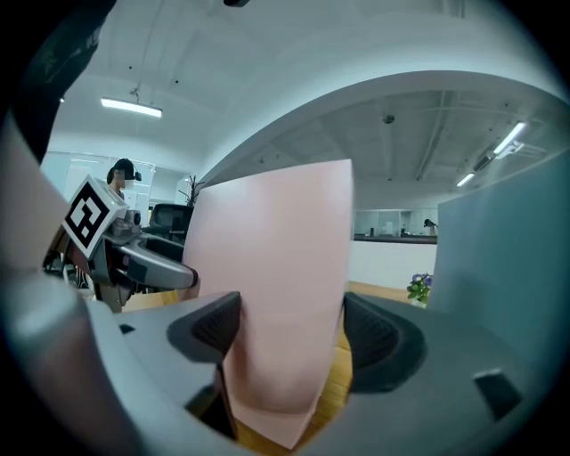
Along the camera's viewing axis, the board at column 275, row 293 is 8.5 centimetres out.
Relative to the camera, the surface at column 247, row 228 sits at a depth of 11.0 centimetres.
The distance between the lens and the surface at column 398, row 197 is 450.4 centimetres.
